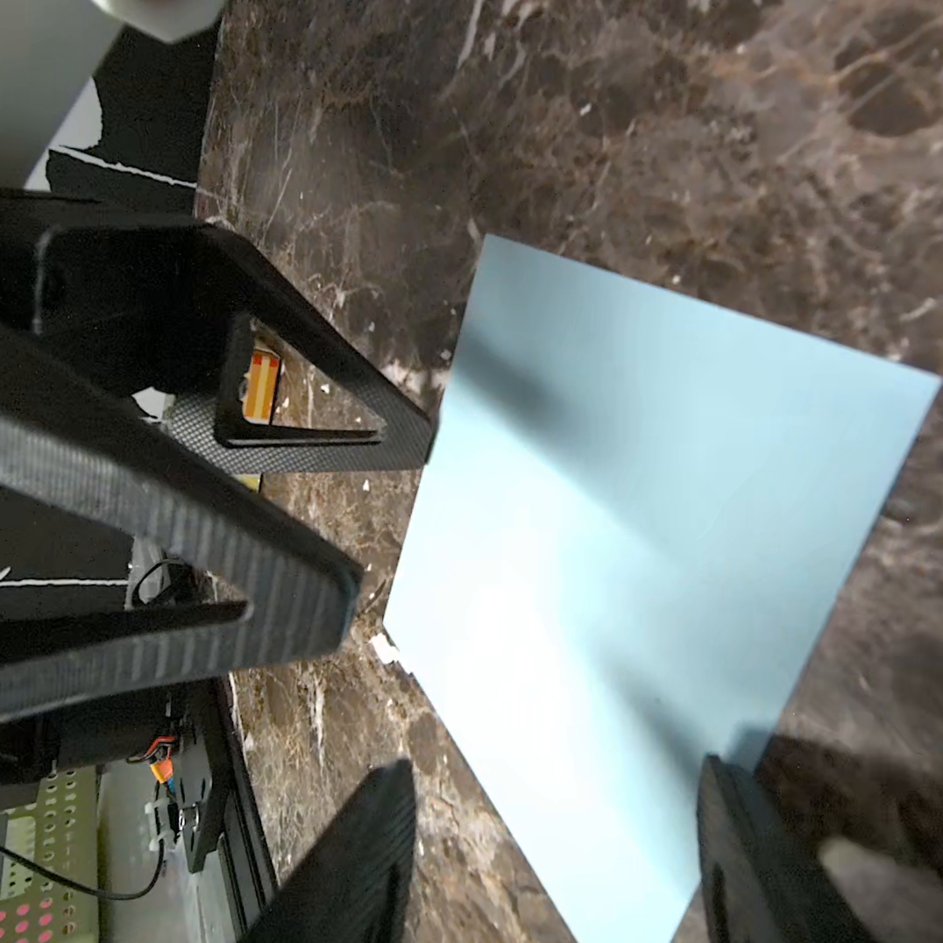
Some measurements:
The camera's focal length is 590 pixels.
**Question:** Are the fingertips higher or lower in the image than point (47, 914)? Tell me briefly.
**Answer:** In the image, the fingertips appear higher than point (47, 914).

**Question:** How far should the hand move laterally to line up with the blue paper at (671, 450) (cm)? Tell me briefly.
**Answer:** 2.2 centimeters to the right.

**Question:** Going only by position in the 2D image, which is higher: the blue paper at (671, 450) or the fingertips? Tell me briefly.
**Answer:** In the 2D image, the blue paper at (671, 450) appears higher than the fingertips.

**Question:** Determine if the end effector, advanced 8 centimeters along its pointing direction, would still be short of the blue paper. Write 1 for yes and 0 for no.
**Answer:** 0

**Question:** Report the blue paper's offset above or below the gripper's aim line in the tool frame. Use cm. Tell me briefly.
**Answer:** Jog 3.8 centimeters up.

